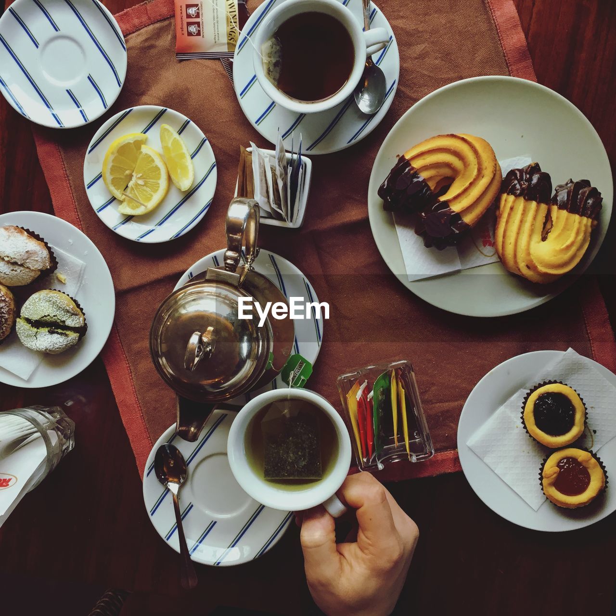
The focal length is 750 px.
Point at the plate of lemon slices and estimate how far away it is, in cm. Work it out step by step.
Pixel: (149, 173)
Edge pixels: (130, 108), (169, 239)
Apparent size = sqrt((169 - 130)**2 + (239 - 108)**2) = 137 px
Real size ~ 13.0 cm
Distance from the camera = focal length * real size / apparent size = 750 * 13.0 / 137 = 71.2 cm
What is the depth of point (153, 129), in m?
0.720
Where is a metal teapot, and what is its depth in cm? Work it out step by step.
Pixel: (218, 330)
Edge pixels: (186, 439), (255, 200)
Apparent size = sqrt((255 - 186)**2 + (439 - 200)**2) = 249 px
Real size ~ 20.1 cm
Distance from the camera = focal length * real size / apparent size = 750 * 20.1 / 249 = 60.5 cm
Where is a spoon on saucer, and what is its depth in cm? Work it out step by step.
Pixel: (173, 481)
Edge pixels: (166, 443), (189, 589)
Apparent size = sqrt((189 - 166)**2 + (589 - 443)**2) = 148 px
Real size ~ 13.8 cm
Distance from the camera = focal length * real size / apparent size = 750 * 13.8 / 148 = 69.9 cm
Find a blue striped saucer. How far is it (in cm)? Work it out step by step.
Pixel: (211, 502)
Edge pixels: (165, 430), (250, 560)
Apparent size = sqrt((250 - 165)**2 + (560 - 430)**2) = 155 px
Real size ~ 14.6 cm
Distance from the camera = focal length * real size / apparent size = 750 * 14.6 / 155 = 70.6 cm
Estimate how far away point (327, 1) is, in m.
0.648
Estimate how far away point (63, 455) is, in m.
0.741
